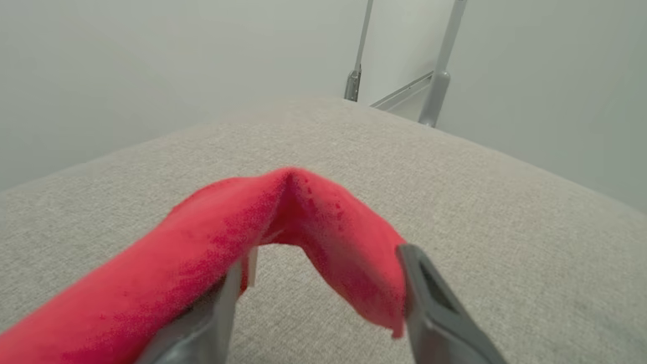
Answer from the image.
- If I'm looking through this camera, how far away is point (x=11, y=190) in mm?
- 290 mm.
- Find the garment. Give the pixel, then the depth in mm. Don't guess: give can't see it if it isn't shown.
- (x=193, y=253), 89 mm
